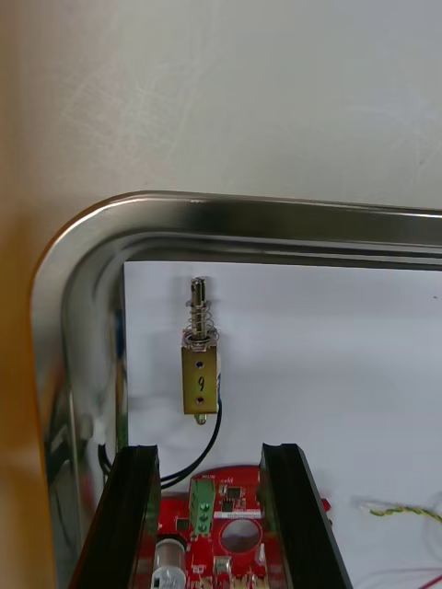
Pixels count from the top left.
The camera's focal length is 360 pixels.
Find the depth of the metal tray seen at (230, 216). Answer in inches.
Roughly 4.0 inches.
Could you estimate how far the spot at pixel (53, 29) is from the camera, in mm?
Around 111 millimetres.
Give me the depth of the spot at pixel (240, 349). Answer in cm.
Estimated at 14.9 centimetres.
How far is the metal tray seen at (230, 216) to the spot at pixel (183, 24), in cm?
Looks like 6.6 centimetres.
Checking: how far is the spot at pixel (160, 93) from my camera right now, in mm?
Approximately 119 millimetres.
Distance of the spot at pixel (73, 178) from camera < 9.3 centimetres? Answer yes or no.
No
